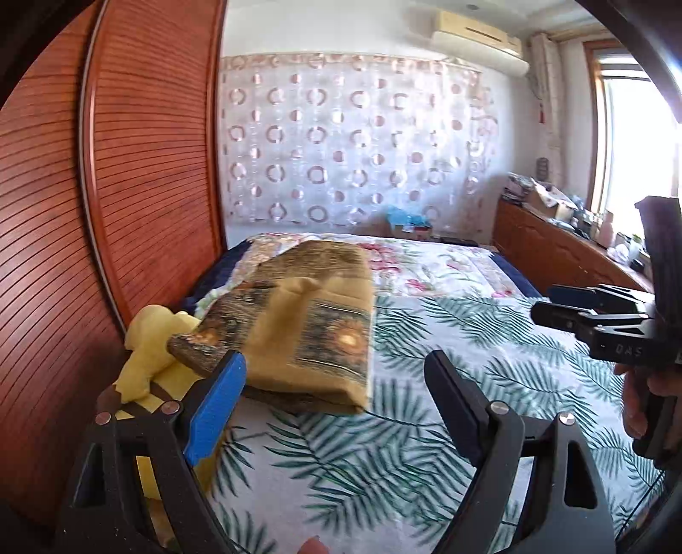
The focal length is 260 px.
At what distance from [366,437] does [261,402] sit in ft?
0.35

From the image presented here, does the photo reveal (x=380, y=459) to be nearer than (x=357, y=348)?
Yes

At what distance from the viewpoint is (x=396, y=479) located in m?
0.17

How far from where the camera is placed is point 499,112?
4.821ft

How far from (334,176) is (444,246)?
96.9cm

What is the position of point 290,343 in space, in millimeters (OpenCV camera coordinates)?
(-40, 52, 236)

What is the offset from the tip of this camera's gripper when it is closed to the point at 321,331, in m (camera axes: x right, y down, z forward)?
(-0.012, 0.008, 0.117)

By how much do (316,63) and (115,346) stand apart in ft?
6.67

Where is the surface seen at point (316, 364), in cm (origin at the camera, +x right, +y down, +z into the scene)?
(-1.5, 6.5, 21.4)

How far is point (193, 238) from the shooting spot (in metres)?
0.91

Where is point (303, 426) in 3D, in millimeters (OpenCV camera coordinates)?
(-29, 130, 219)

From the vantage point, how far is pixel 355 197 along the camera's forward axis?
190.8cm

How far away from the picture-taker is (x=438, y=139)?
1647mm

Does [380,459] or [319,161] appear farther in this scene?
[319,161]

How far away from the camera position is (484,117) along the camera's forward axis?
4.958 feet

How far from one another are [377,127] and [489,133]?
930 millimetres

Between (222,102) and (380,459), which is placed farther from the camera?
(222,102)

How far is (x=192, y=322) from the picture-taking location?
1.475 ft

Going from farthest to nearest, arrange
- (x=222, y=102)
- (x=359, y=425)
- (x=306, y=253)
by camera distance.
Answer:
(x=222, y=102) → (x=306, y=253) → (x=359, y=425)

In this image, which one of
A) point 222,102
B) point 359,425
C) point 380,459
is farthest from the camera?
point 222,102

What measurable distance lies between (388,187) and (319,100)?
0.85 metres

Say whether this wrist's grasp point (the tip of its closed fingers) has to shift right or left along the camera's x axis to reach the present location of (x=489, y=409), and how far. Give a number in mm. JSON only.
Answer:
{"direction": "right", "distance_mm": 51}

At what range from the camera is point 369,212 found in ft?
6.43

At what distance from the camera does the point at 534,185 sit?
53.84 inches

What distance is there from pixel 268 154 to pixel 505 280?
5.781 feet

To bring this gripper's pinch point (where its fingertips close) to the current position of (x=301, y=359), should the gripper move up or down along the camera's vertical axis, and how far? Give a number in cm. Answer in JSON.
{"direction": "down", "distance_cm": 2.8}

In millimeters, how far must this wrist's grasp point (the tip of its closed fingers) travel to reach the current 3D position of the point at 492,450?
90
